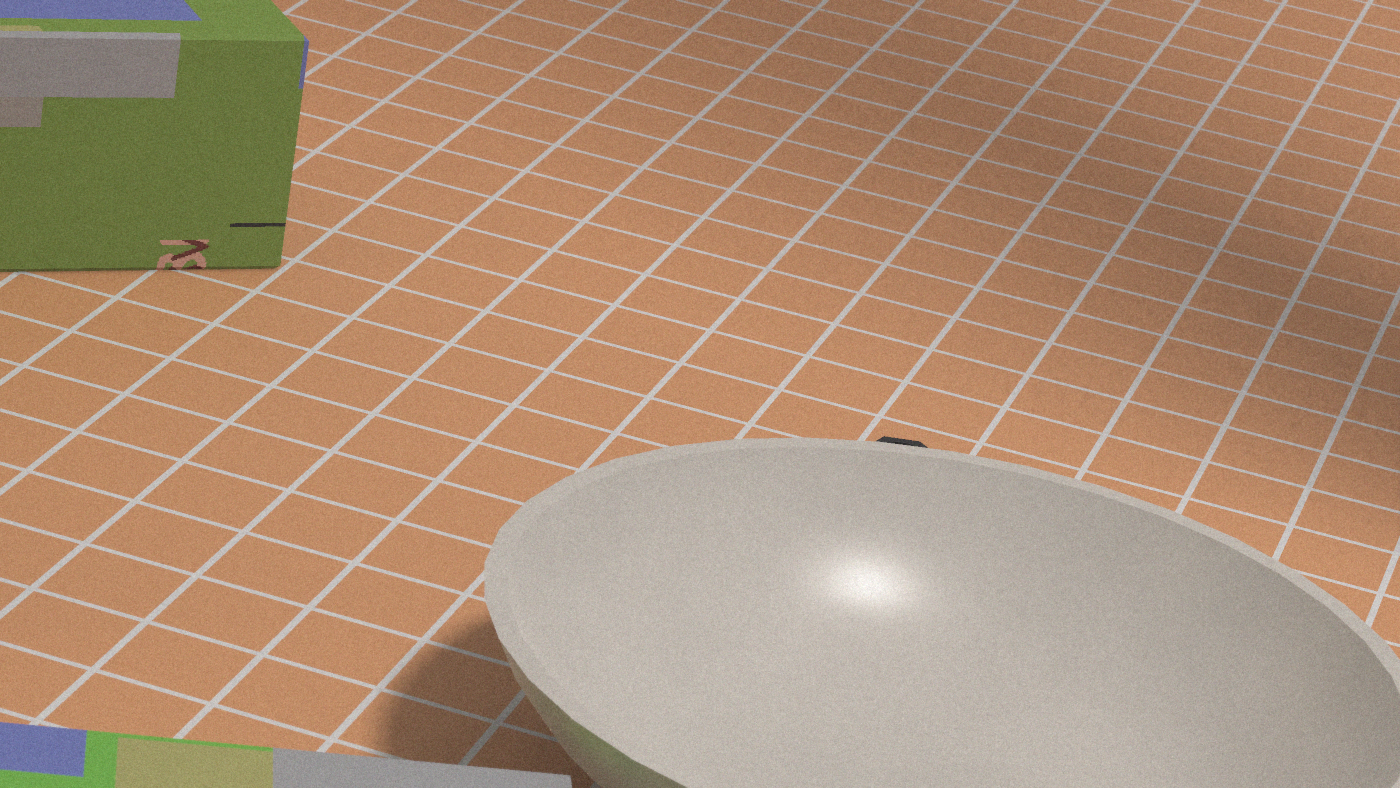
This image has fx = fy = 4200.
Question: Which is nearest the camera out of pixel (x=678, y=470) and pixel (x=271, y=240)?
Answer: pixel (x=678, y=470)

Question: What is the distance between the camera and pixel (x=1299, y=473)? I need it in inches. Leave out the unit.
Answer: 26.1

Question: Between pixel (x=245, y=32) and pixel (x=678, y=470), how far is it? I need it in inches. Leave out the unit.
Answer: 5.2

Question: Estimate the camera's range to pixel (x=675, y=645). I need it in inches. Leave out the unit.
Answer: 21.7

Question: Pixel (x=245, y=32) vs pixel (x=658, y=538): is the first one farther from the camera? Answer yes or no.
Answer: yes

Question: Can you measure pixel (x=1299, y=473) to pixel (x=271, y=240)? I need it in inches. Leave out the unit.
Answer: 6.6

Question: Please tell me the depth of pixel (x=854, y=520) as seen from the camera. I need it in inches. Leave out the unit.
Answer: 22.5

Question: Distance of pixel (x=675, y=645) relative to pixel (x=854, y=520)? I need it in inches. Leave out the unit.
Answer: 1.4

